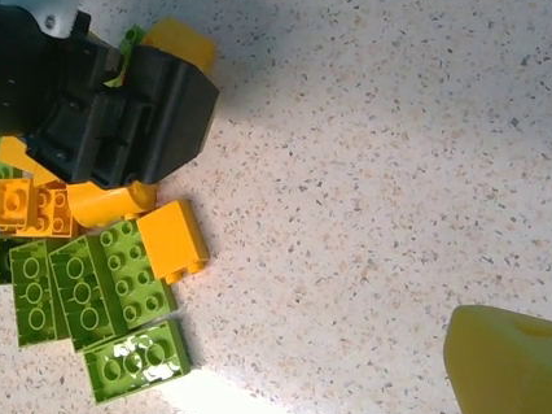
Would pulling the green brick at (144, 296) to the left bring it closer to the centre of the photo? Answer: no
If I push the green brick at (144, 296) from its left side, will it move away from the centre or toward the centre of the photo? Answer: toward the centre
